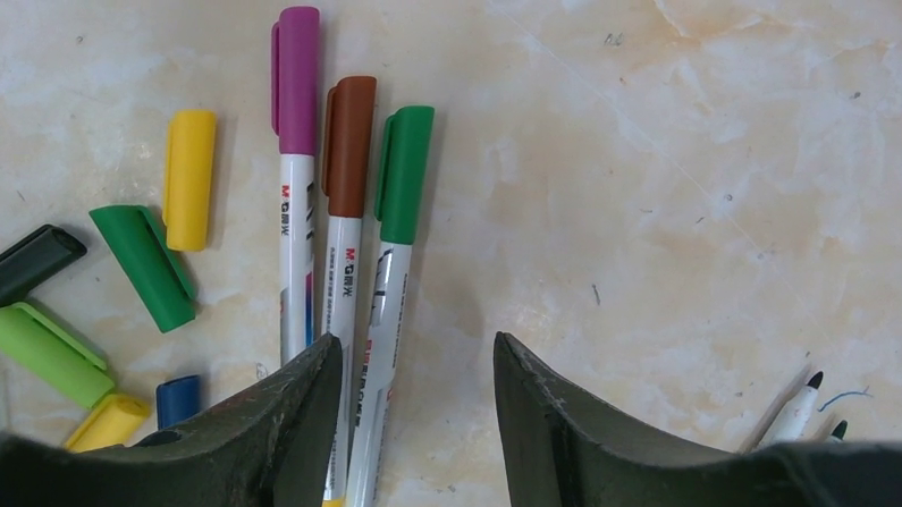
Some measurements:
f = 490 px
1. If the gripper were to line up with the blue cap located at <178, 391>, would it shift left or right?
left
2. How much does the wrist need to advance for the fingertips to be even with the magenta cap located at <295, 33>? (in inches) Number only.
2.5
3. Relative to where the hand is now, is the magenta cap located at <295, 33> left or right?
left
